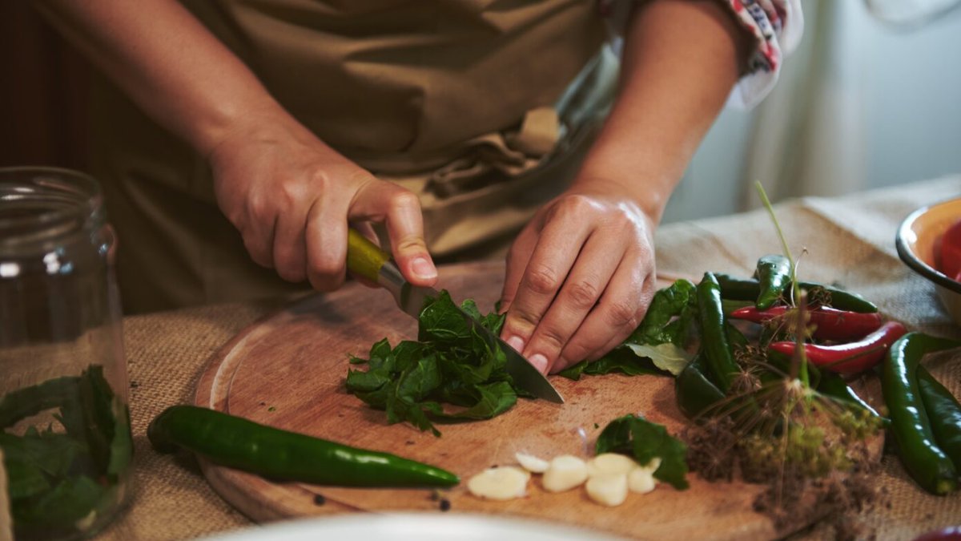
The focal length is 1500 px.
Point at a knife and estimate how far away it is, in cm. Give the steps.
Pixel: (414, 303)
Opposite edges: (347, 244), (562, 400)
Size in the image = sqrt((562 - 347)^2 + (400 - 244)^2) = 266 px
Real size: about 13.8 cm
Depth = focal length * real size / size in the image = 1500 * 13.8 / 266 = 77.8 cm
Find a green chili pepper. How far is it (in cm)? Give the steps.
Pixel: (285, 451)
Opposite edges: (150, 425), (456, 483)
Size in the image = sqrt((456 - 150)^2 + (483 - 425)^2) = 311 px
Real size: about 13.9 cm
Depth = focal length * real size / size in the image = 1500 * 13.9 / 311 = 67.0 cm
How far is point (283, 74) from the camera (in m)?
0.89
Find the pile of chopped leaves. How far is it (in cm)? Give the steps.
Pixel: (437, 369)
Opposite edges: (347, 387), (504, 356)
Size in the image = sqrt((504 - 347)^2 + (387 - 356)^2) = 160 px
Real size: about 7.9 cm
Depth = focal length * real size / size in the image = 1500 * 7.9 / 160 = 74.1 cm
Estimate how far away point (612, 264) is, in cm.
77.4
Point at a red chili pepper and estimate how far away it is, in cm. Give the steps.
Pixel: (821, 321)
Opposite edges: (732, 312), (880, 325)
Size in the image = sqrt((880 - 732)^2 + (325 - 312)^2) = 149 px
Real size: about 7.8 cm
Depth = focal length * real size / size in the image = 1500 * 7.8 / 149 = 78.5 cm
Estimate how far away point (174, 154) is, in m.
0.95
